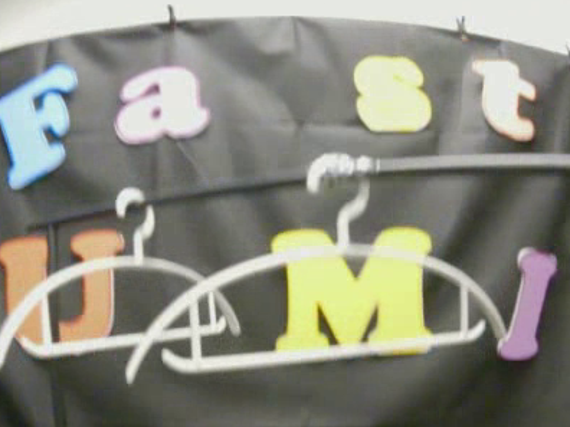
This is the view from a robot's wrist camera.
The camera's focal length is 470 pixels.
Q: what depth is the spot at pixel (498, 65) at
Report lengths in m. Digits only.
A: 1.035
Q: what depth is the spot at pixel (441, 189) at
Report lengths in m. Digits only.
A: 0.965
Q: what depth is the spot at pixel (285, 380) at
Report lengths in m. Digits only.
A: 0.845
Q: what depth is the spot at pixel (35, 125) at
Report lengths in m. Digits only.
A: 0.962
